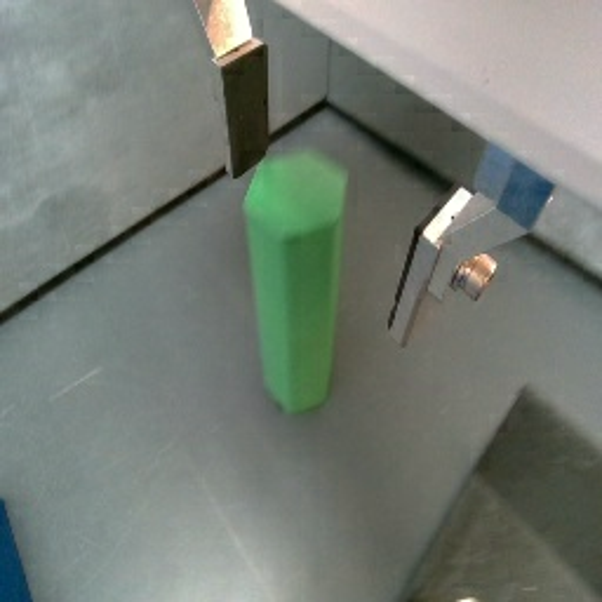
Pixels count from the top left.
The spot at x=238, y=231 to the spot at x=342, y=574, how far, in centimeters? 18.9 cm.
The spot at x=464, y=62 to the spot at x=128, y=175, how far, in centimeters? 26.5 cm.
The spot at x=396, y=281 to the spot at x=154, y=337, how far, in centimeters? 16.4 cm.
